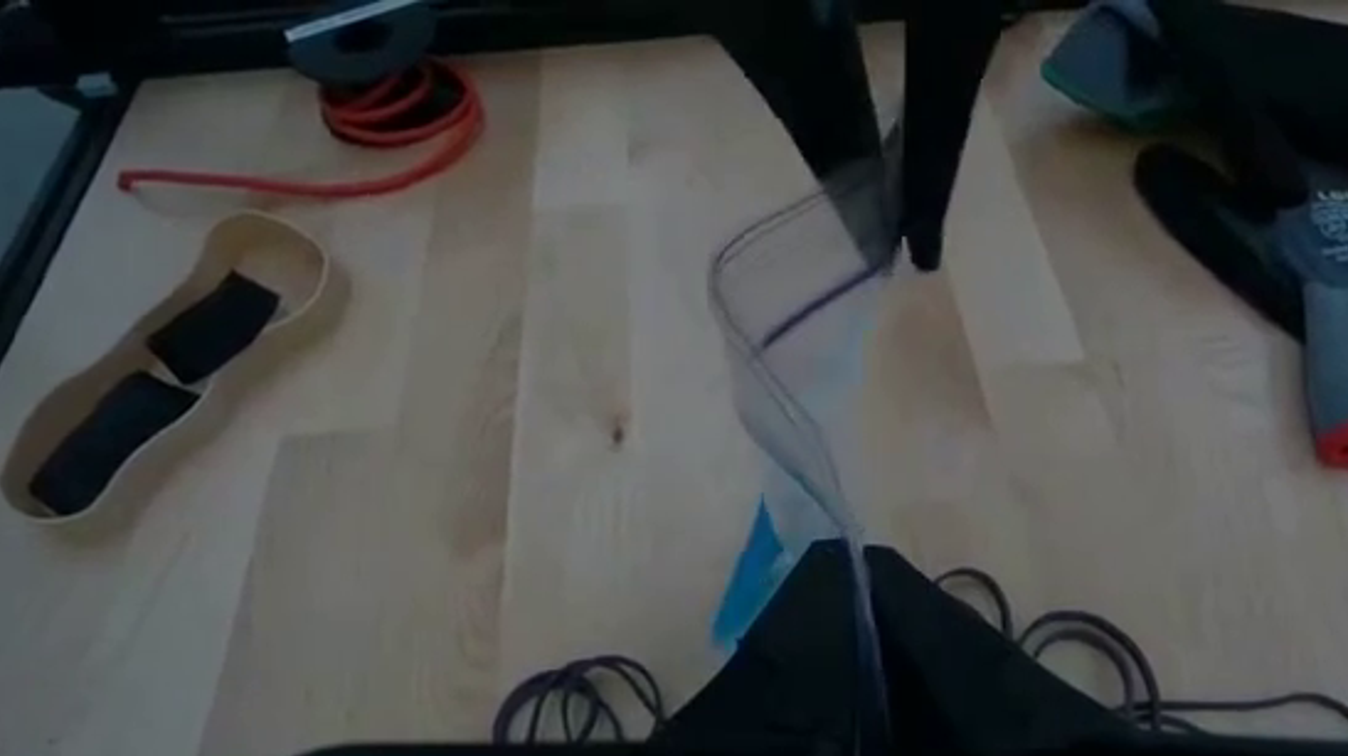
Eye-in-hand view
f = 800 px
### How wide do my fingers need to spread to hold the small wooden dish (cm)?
around 4.9 cm

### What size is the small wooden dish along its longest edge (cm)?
around 13.7 cm

